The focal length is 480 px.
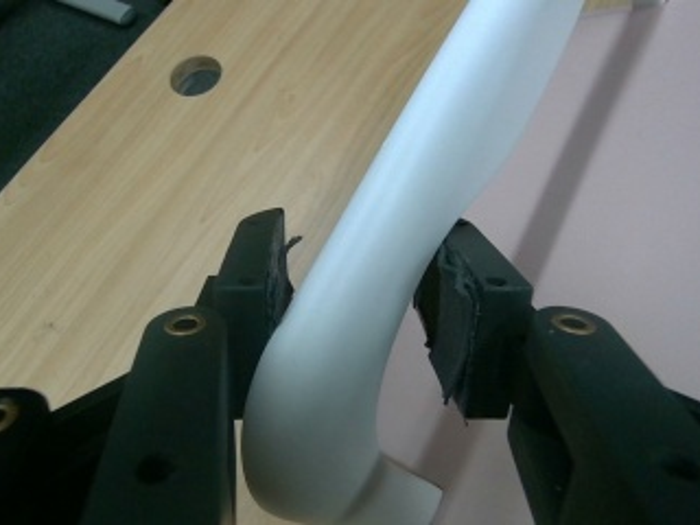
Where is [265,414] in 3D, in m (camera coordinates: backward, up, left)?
(-0.084, -0.027, 0.015)

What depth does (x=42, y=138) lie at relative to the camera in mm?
1268

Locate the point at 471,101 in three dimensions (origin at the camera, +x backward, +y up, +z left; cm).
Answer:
(-10.0, 3.3, -2.5)

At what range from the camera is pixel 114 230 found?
0.372 m

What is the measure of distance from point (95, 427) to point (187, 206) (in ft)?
1.082

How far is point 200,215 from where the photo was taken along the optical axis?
0.373 metres

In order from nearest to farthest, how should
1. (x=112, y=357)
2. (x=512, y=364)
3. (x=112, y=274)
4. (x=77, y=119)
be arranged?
(x=512, y=364) < (x=112, y=357) < (x=112, y=274) < (x=77, y=119)

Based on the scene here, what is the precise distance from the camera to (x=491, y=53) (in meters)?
0.102

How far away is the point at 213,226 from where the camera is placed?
36.8 cm

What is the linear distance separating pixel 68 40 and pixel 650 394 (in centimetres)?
177.5

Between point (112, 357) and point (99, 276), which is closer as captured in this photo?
point (112, 357)

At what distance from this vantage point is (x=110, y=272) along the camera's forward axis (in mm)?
357

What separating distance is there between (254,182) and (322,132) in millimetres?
72

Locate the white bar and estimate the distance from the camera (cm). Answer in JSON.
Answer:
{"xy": [351, 305], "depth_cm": 8.8}

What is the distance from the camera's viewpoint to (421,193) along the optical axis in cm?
9.5

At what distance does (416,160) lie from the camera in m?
0.096

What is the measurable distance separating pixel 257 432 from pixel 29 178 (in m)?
0.424

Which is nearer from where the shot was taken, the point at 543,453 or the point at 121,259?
the point at 543,453
